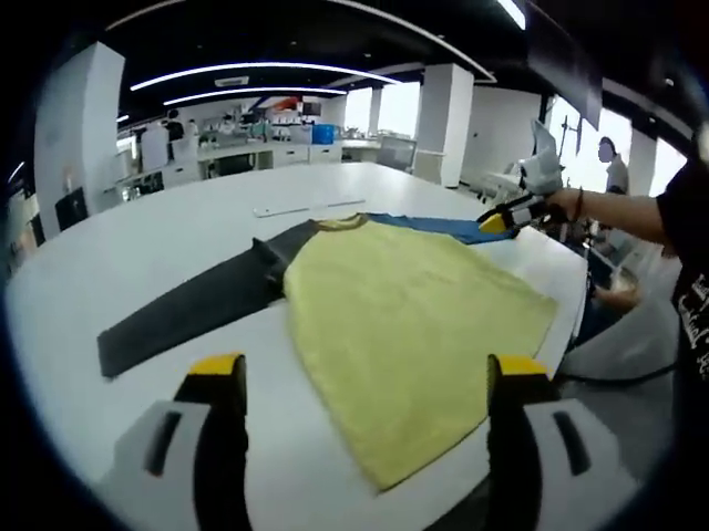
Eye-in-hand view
The thin pale strip located at 305,207 sits 56.0cm from the camera.
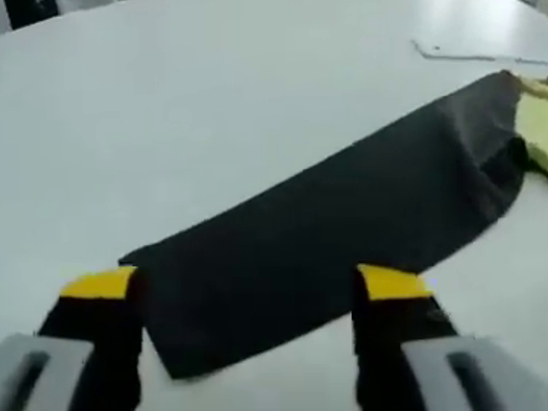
The dark grey sheet located at 352,213 sits 20.7cm from the camera.
